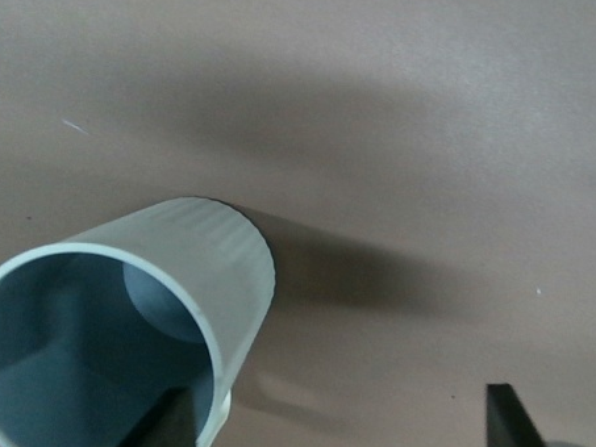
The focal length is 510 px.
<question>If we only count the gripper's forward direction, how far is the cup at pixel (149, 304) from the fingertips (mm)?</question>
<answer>86</answer>
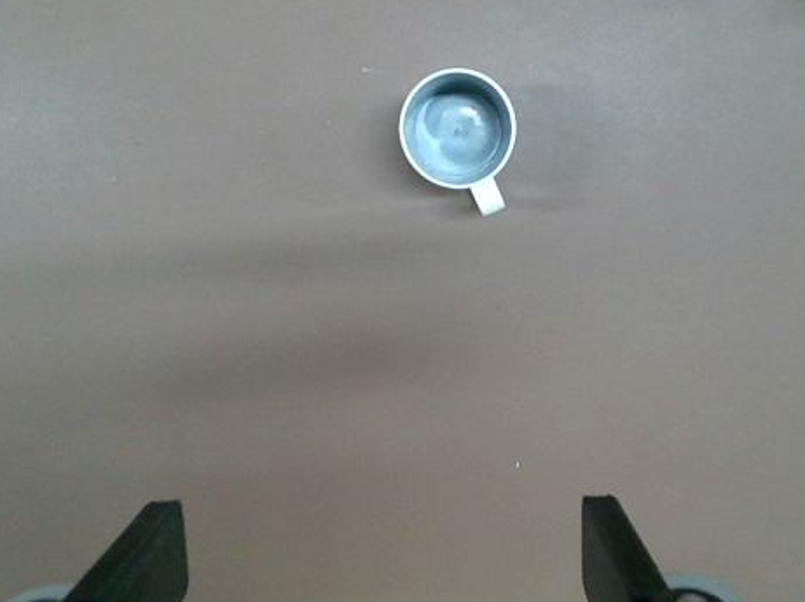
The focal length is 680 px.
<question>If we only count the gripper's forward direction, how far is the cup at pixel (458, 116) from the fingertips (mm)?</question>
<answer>407</answer>
